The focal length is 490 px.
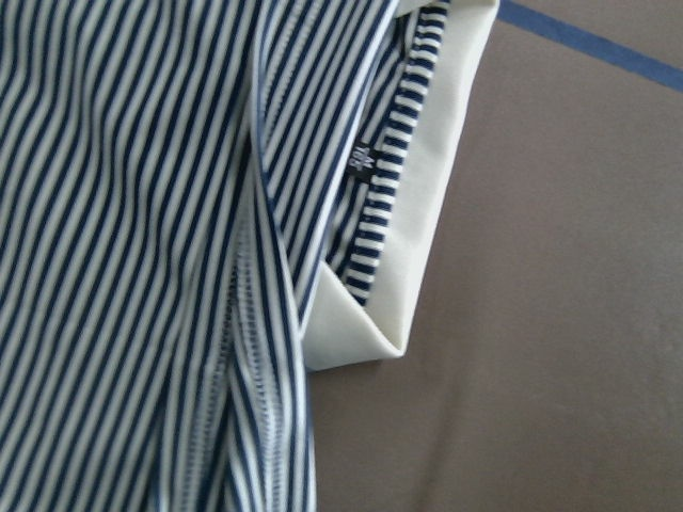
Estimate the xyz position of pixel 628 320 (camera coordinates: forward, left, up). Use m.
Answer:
(0.220, -0.127, -0.029)

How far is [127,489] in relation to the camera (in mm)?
188

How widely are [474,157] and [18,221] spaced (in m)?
0.184

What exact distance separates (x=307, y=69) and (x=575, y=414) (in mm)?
185

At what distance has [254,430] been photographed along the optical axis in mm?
184

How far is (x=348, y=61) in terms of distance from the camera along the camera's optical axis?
0.194 m

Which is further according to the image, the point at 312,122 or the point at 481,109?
the point at 481,109

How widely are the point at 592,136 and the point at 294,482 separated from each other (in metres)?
0.195

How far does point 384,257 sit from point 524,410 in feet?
0.298

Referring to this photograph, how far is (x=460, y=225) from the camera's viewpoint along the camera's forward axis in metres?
0.212

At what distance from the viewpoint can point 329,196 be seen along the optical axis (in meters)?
0.189

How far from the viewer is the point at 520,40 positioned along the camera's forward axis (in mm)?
218

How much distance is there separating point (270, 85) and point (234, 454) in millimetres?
143

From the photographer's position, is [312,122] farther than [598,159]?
No

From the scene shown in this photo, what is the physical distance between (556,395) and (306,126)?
156 millimetres

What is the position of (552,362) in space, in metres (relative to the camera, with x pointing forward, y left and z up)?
(0.215, -0.091, -0.047)

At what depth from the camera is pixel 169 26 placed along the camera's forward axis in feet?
0.631

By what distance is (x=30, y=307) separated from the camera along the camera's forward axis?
0.613 ft

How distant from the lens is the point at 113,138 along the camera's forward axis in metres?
0.189

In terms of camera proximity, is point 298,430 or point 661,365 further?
point 661,365

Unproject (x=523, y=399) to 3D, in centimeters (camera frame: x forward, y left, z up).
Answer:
(21.3, -7.8, -6.3)
